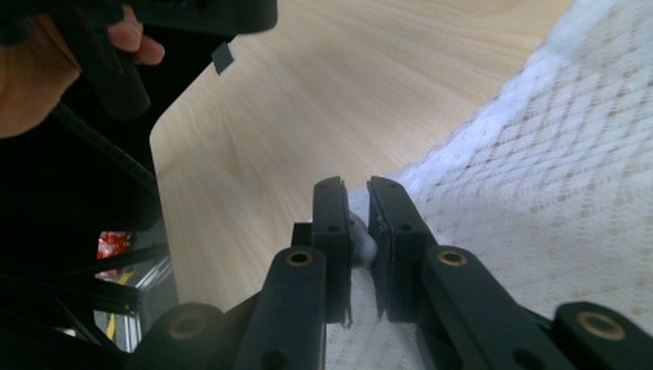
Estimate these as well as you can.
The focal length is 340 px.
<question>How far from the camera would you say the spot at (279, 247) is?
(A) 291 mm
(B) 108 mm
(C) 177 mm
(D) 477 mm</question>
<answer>C</answer>
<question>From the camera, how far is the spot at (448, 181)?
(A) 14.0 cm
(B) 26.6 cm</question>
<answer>A</answer>
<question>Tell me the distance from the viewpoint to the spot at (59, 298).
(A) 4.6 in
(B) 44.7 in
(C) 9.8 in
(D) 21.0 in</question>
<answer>B</answer>
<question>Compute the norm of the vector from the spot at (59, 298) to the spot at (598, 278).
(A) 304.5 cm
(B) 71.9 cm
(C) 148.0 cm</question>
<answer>C</answer>
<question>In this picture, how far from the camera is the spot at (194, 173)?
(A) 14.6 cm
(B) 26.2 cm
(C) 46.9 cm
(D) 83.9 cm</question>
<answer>B</answer>
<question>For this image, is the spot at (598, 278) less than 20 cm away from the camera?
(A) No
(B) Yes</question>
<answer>B</answer>
